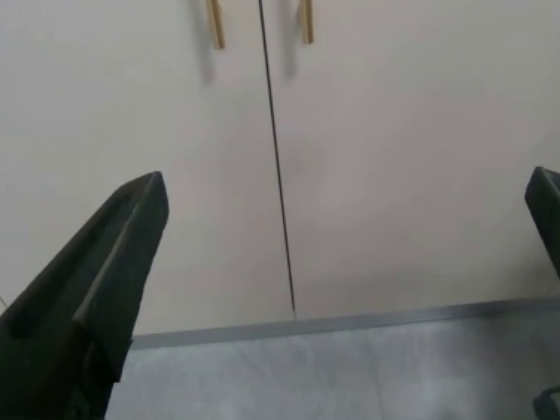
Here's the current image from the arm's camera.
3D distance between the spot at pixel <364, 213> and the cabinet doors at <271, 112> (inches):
7.3
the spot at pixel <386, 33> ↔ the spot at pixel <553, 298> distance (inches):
24.1
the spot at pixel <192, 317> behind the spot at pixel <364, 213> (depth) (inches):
4.5
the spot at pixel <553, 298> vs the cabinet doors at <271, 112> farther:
spot at pixel <553, 298>
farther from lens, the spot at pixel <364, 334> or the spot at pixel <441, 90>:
spot at pixel <364, 334>
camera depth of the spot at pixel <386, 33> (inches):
18.3
